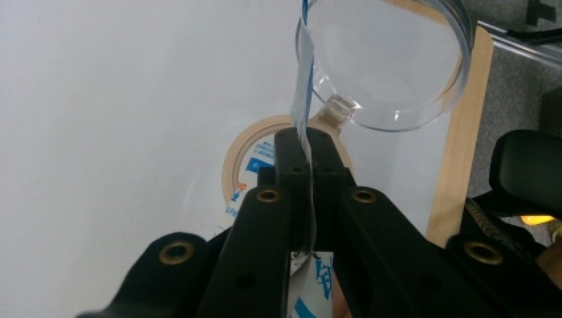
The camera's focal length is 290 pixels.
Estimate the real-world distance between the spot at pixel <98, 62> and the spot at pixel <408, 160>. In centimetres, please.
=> 31.4 centimeters
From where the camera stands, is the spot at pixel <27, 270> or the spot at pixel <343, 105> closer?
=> the spot at pixel <343, 105>
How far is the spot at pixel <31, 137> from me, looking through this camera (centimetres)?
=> 24.9 centimeters
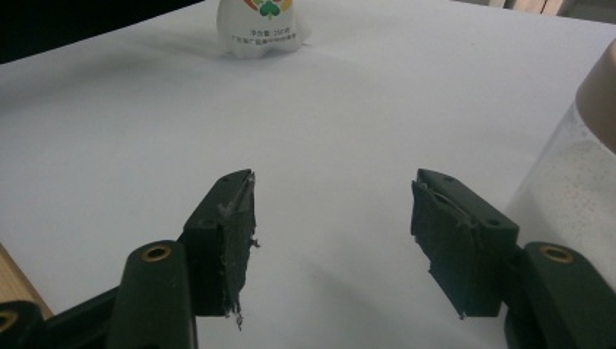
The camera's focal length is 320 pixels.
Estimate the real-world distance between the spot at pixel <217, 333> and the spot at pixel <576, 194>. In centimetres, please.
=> 13.5 centimeters
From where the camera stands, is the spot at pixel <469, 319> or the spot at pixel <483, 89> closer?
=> the spot at pixel <469, 319>
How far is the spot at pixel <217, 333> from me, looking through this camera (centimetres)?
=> 12.5 centimeters
